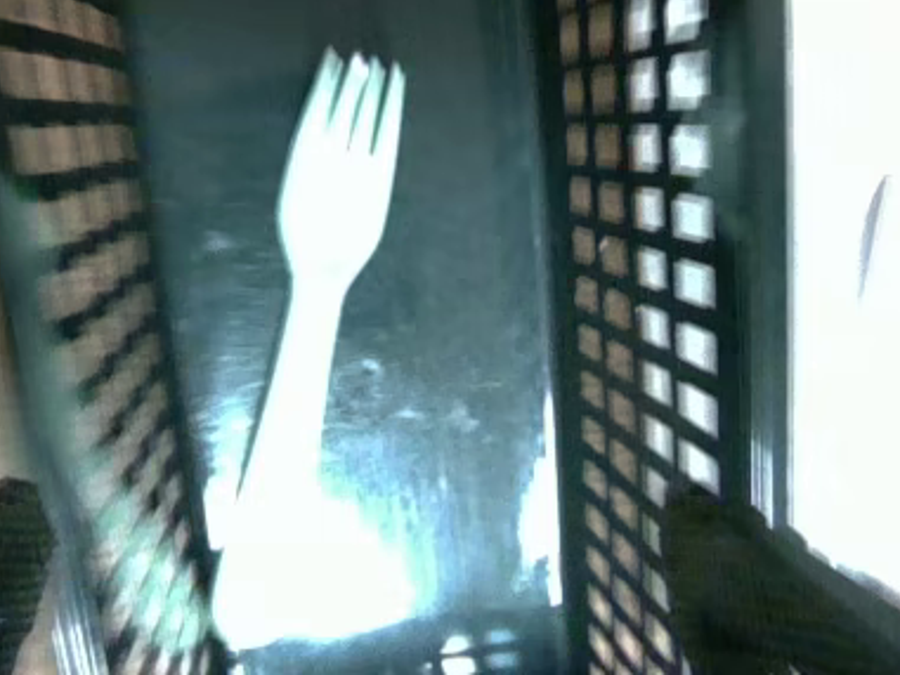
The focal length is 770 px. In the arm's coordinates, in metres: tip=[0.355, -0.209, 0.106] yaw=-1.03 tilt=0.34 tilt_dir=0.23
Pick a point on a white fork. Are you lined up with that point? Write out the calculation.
White fork: at (338, 230)
Going straight down, the gripper lands at: (298, 323)
Offset right in the image: about 0.010 m
Offset up in the image: about 0.025 m
Image right, in the arm's axes = (cos(yaw), sin(yaw)) = (cos(-1.03), sin(-1.03)) = (0.515, -0.857)
Image up, in the arm's axes = (-sin(yaw), cos(yaw)) = (0.857, 0.515)
Move = offset right * image right + offset up * image up = 0.010 * (0.515, -0.857) + 0.025 * (0.857, 0.515) = (0.027, 0.004) m
New position = tip + move = (0.355, -0.209) + (0.027, 0.004) = (0.382, -0.205) m
Length of the move = sqrt(0.027^2 + 0.004^2) = 0.027 m
Lined up (within 0.02 m)? 0.027 >= 0.02, so no
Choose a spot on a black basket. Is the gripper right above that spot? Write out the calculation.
Black basket: at (34, 180)
Going straight down, the gripper lands at: (298, 323)
Offset right in the image: about -0.047 m
Offset up in the image: about 0.041 m
Image right, in the arm's axes = (cos(yaw), sin(yaw)) = (cos(-1.03), sin(-1.03)) = (0.515, -0.857)
Image up, in the arm's axes = (-sin(yaw), cos(yaw)) = (0.857, 0.515)
Move = offset right * image right + offset up * image up = -0.047 * (0.515, -0.857) + 0.041 * (0.857, 0.515) = (0.011, 0.061) m
New position = tip + move = (0.355, -0.209) + (0.011, 0.061) = (0.366, -0.148) m
Length of the move = sqrt(0.011^2 + 0.061^2) = 0.062 m
Lined up (within 0.02 m)? 0.062 >= 0.02, so no
